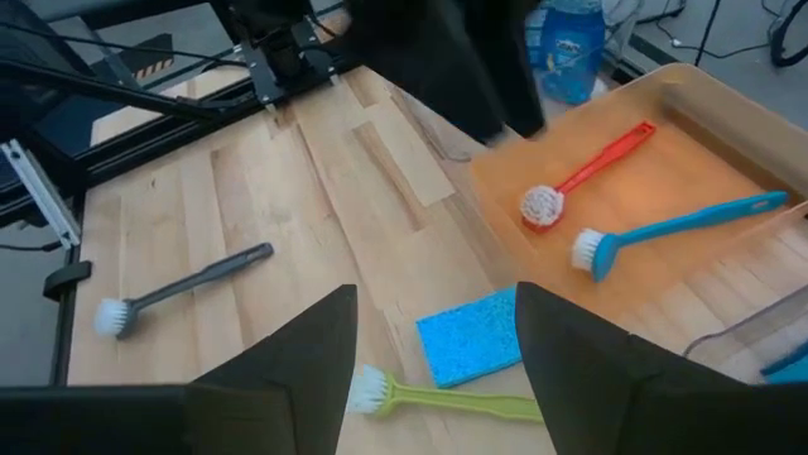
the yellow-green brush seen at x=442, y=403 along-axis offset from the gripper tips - 16 centimeters.
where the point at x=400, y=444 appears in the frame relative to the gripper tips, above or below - Below.
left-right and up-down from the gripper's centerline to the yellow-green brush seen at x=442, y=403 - Right 2 centimeters, down 19 centimeters.
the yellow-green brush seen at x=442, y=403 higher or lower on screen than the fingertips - Lower.
